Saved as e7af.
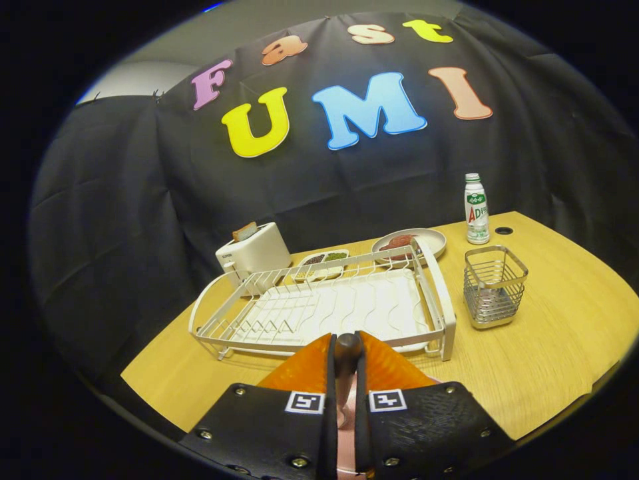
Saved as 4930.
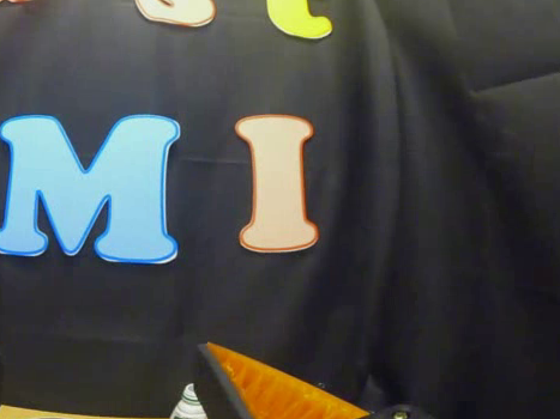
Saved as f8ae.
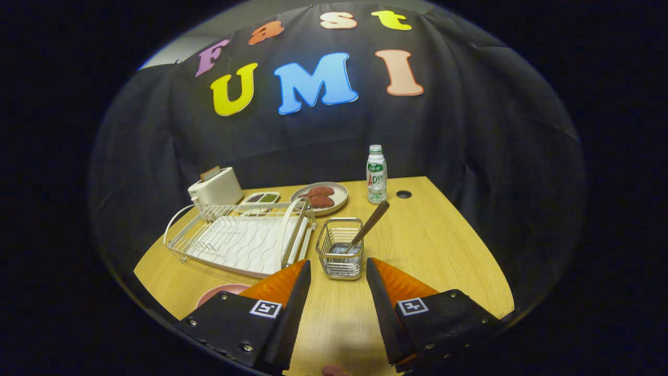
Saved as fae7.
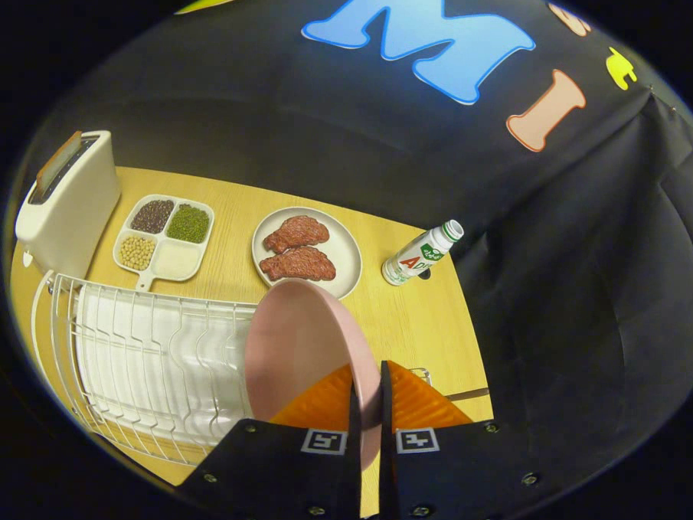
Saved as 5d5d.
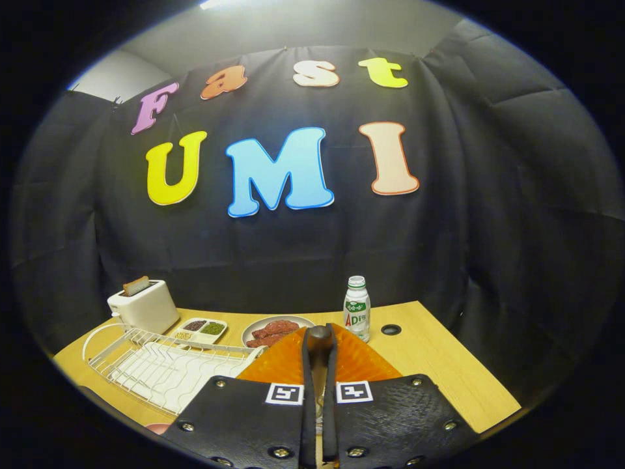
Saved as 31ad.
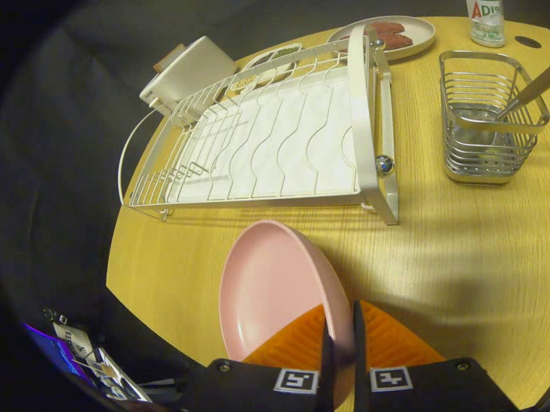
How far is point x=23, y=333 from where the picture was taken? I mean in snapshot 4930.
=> 22.0 inches
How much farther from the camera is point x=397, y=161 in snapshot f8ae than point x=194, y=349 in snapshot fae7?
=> 16.1 inches
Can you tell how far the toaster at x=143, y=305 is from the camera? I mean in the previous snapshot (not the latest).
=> 16.4 inches
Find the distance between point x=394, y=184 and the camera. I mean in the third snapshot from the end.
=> 21.3 inches
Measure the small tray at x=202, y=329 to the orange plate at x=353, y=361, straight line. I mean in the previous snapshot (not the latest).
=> 23.0 inches
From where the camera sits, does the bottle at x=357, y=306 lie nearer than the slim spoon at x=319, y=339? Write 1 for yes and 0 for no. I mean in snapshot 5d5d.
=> 0
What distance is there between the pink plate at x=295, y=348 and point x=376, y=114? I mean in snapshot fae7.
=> 16.9 inches
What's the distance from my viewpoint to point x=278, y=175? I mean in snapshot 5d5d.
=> 24.3 inches
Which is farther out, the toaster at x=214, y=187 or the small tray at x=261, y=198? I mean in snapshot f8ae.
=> the small tray
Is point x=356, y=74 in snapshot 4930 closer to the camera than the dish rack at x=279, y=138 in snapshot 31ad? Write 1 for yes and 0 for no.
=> 0
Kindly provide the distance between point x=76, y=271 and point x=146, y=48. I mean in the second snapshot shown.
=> 19.7 inches
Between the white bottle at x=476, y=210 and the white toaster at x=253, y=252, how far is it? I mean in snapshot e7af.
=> 21.9 inches
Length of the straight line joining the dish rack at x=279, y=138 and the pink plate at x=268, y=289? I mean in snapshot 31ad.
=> 8.6 inches
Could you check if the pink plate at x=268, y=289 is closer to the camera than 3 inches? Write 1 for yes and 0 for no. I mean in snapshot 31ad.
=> 0
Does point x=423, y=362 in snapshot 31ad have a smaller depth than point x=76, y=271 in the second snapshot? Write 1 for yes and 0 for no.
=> 1
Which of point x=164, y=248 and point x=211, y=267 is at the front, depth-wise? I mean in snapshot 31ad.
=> point x=211, y=267
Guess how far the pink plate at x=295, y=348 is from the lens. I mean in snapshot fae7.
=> 8.1 inches
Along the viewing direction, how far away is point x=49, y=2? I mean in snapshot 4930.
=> 23.1 inches
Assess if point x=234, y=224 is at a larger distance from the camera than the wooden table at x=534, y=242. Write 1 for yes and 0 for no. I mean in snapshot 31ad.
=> 1
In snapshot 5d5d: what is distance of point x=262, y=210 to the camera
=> 24.9 inches
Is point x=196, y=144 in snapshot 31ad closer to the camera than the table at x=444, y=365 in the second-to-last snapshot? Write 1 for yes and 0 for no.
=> 0
